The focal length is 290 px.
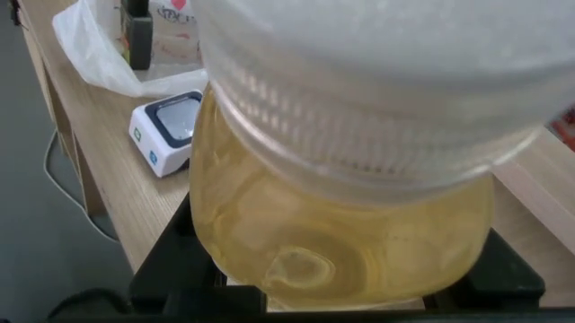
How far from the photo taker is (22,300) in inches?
32.15

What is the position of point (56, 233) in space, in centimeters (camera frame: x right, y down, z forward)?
(-76.2, 24.6, 95.6)

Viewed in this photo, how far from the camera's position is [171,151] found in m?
0.389

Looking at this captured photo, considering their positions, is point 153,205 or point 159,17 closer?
point 153,205

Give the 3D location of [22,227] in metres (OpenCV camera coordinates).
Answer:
(-0.848, 0.219, 0.927)

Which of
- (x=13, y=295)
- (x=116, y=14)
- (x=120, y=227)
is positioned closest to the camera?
(x=120, y=227)

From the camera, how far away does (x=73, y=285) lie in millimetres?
883

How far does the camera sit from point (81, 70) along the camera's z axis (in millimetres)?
444

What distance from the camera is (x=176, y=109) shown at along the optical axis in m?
0.437

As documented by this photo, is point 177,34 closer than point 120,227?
No

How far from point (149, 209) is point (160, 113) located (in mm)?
137

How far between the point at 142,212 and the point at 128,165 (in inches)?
3.12

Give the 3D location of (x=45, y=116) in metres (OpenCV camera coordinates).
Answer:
(-1.009, -0.182, 1.210)

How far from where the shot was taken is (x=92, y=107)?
456 millimetres

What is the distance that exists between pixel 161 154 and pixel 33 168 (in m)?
1.013

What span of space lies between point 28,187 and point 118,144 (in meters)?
0.877

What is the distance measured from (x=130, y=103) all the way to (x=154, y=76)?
0.081 m

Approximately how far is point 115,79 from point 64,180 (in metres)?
0.888

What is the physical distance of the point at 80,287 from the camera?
888 millimetres

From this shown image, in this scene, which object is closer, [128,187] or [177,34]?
[128,187]

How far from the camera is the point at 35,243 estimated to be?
914 mm

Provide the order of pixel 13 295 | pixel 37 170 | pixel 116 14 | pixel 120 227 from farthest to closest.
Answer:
1. pixel 37 170
2. pixel 13 295
3. pixel 116 14
4. pixel 120 227

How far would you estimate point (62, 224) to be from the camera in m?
0.978
